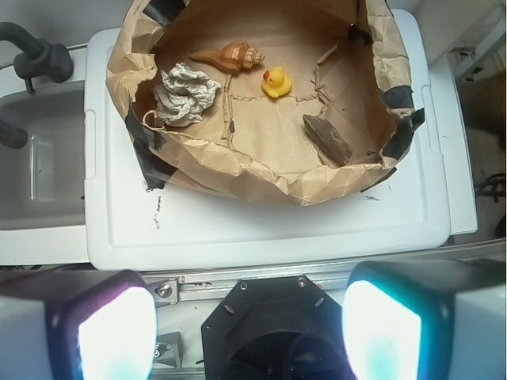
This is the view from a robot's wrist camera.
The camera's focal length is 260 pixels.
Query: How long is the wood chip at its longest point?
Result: 6.7 centimeters
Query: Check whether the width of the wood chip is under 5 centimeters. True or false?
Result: True
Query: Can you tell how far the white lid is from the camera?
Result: 29.9 centimeters
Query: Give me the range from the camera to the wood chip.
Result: 27.3 centimeters
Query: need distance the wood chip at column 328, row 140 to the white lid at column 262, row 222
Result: 11.4 centimeters
